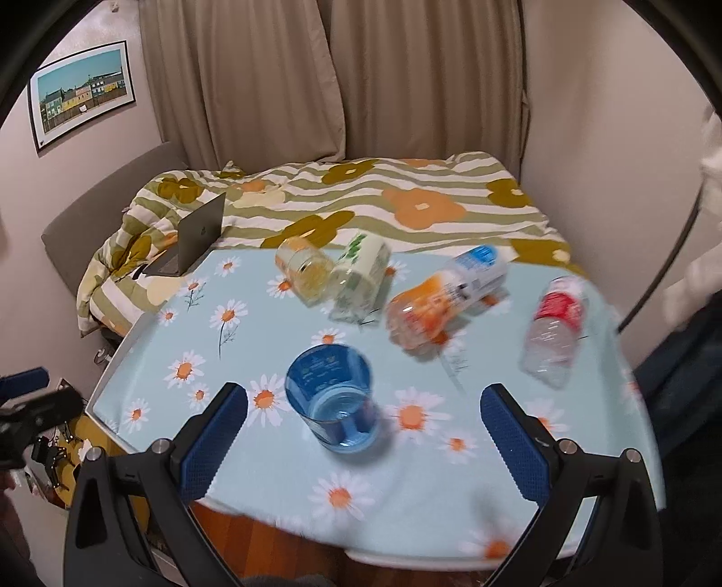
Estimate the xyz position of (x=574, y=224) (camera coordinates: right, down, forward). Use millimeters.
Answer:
(803, -316, 786)

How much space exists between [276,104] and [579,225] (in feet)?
5.115

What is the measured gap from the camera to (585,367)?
0.250 metres

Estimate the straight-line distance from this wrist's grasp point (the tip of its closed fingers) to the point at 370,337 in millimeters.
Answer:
192

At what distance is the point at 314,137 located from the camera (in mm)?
1292

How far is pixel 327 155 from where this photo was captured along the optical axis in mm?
1355

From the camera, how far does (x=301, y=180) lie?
1190mm

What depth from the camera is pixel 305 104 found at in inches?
45.37

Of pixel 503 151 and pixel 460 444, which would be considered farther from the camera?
pixel 503 151

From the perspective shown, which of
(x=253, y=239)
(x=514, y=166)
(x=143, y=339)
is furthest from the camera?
(x=514, y=166)

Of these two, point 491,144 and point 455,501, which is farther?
point 491,144

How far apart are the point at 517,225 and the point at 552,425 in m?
0.701

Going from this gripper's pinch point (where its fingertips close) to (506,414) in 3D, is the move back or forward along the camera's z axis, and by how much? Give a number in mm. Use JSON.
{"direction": "back", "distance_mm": 44}

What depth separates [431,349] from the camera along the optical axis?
301mm

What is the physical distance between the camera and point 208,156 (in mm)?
1404

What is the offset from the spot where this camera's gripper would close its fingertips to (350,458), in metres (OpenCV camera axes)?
(-0.011, 0.099, 0.096)

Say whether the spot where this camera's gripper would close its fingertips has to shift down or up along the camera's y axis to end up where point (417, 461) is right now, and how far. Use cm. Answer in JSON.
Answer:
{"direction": "down", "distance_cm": 10.0}

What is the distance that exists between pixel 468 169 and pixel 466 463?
4.168ft

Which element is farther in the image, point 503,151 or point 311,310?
point 503,151

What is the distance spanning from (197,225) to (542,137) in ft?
4.834

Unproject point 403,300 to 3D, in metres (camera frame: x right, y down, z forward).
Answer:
(0.042, -0.008, 0.281)

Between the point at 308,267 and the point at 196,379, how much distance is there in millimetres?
203

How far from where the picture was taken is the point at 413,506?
0.615 feet

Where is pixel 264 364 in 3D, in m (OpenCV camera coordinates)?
(-0.114, 0.066, 0.307)

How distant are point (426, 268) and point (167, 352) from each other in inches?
15.86

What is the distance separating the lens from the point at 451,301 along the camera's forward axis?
0.287m

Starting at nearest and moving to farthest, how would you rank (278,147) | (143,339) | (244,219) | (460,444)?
(460,444)
(143,339)
(244,219)
(278,147)
